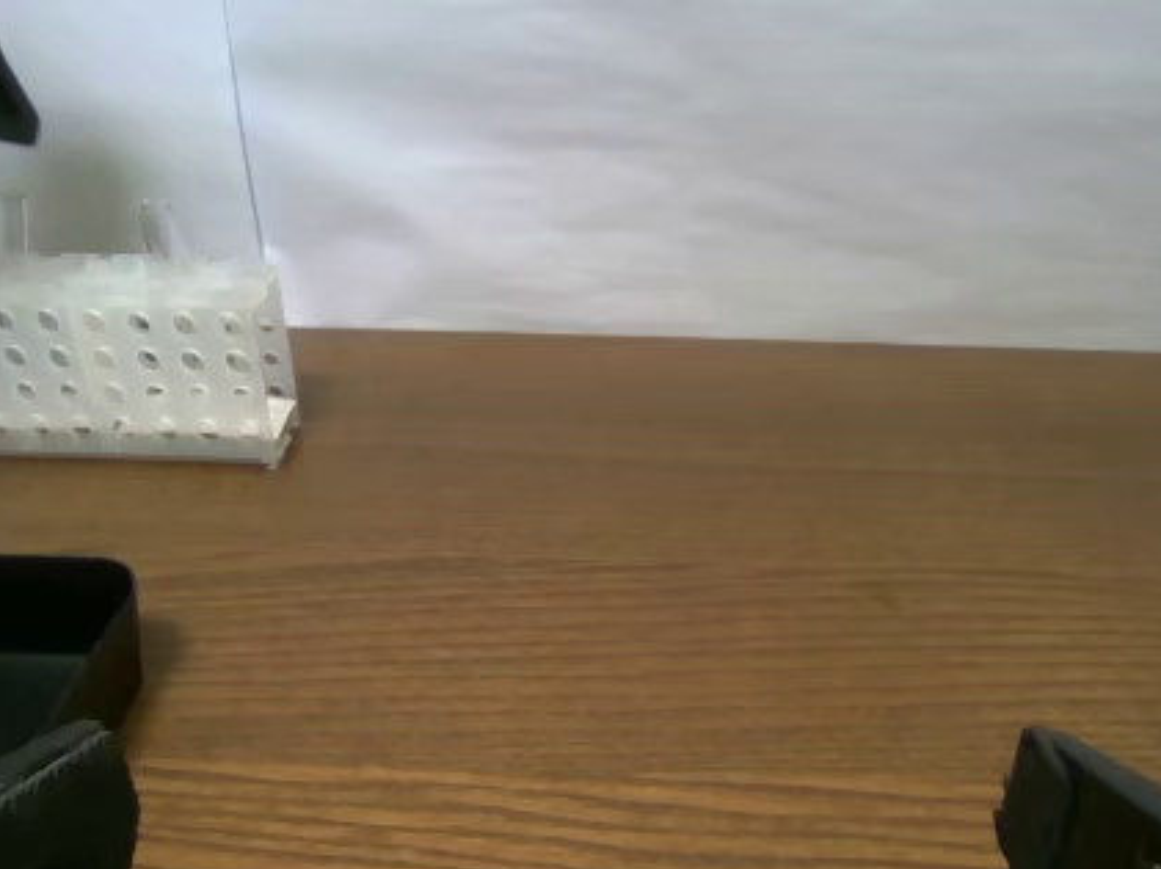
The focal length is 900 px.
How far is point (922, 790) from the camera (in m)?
0.30
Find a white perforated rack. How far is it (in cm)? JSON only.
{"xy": [81, 354], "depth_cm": 43.6}
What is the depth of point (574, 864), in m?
0.28
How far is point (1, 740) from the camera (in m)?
0.31
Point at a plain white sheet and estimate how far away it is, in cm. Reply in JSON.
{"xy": [1079, 175], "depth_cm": 55.9}
